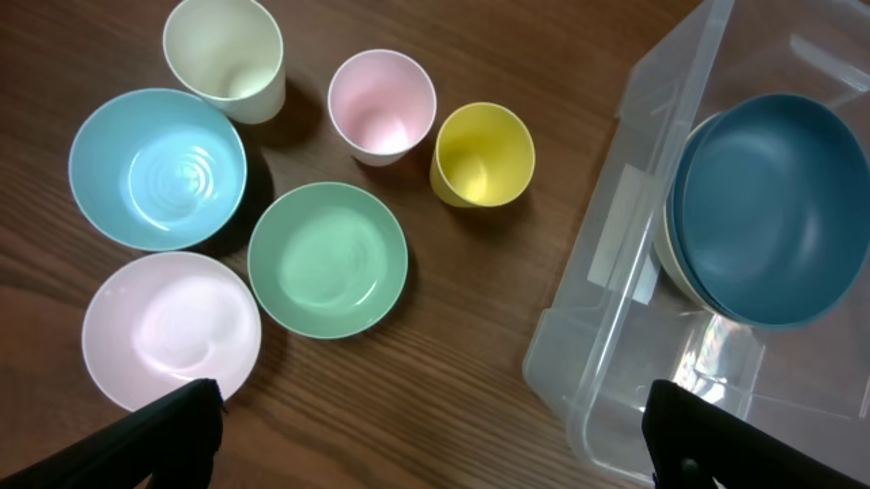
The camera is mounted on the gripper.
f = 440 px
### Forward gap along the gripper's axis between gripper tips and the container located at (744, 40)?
13.5 in.

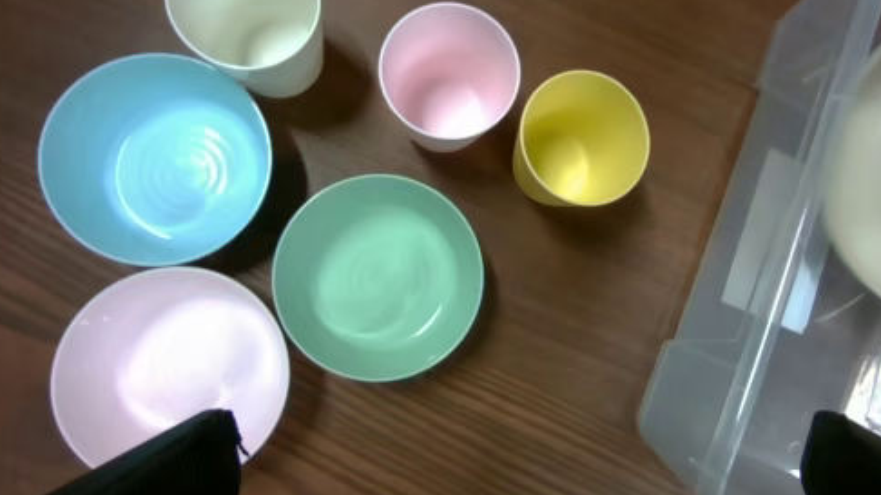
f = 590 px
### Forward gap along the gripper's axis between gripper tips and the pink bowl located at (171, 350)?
8.5 in.

